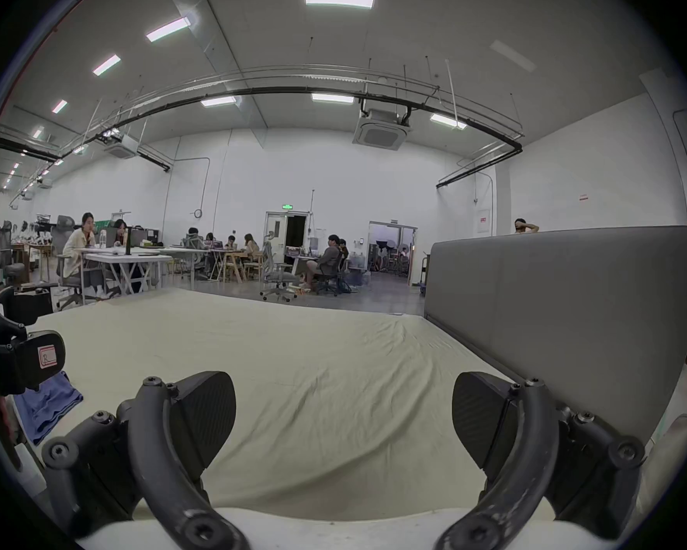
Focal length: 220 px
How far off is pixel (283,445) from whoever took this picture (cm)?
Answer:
32.9 centimeters.
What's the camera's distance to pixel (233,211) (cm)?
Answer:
The depth is 685.3 centimeters.
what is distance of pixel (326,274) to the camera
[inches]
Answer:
The camera is 180.4 inches from pixel (326,274).
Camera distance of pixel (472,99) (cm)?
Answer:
The depth is 373.5 centimeters.
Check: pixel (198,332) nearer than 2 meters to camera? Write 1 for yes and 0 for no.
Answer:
1
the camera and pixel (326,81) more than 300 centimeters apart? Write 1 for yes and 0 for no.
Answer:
1
